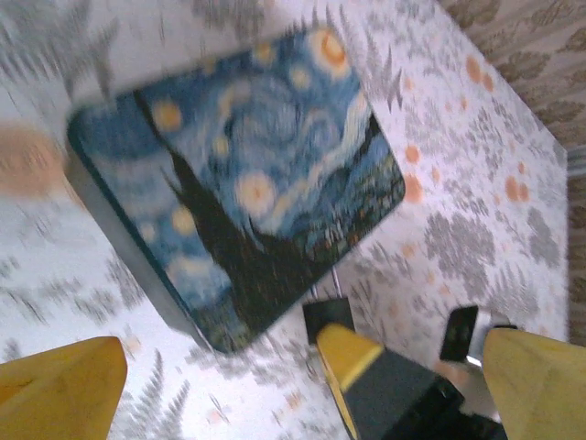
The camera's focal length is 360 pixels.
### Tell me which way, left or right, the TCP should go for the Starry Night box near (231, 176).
Left.

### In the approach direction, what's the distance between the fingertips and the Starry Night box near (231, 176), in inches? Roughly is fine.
4 in.

